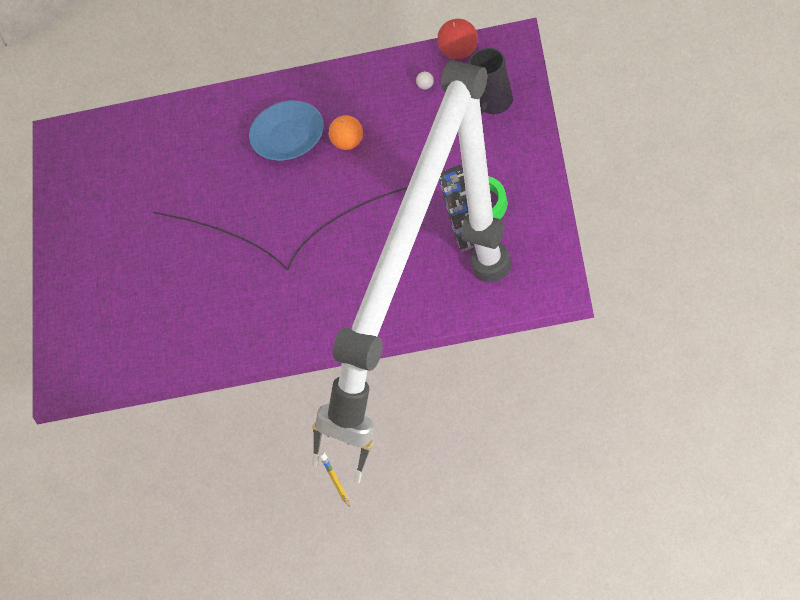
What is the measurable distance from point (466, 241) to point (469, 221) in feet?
0.132

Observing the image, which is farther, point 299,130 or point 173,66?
point 173,66

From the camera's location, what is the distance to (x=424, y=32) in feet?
16.464

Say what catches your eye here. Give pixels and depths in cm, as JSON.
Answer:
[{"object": "plate", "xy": [286, 130], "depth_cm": 392.0}, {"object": "ball", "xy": [424, 80], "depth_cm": 389.2}]

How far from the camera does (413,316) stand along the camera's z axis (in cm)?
362.9

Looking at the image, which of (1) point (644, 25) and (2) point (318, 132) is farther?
(1) point (644, 25)

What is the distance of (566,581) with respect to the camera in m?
4.123

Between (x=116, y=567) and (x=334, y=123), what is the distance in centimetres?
111.4

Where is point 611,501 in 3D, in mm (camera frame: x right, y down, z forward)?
(427, 407, 4205)

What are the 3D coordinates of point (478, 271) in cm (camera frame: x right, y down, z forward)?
(13.6, -4.9, 361.9)

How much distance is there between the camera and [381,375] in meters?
4.481

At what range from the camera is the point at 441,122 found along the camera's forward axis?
3.263 metres

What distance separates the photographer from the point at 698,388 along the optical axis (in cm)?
431.6

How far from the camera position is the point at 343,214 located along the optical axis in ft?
12.411

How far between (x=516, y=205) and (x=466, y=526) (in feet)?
2.669

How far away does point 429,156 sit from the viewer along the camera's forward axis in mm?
3236

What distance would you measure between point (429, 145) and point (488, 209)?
0.298 m
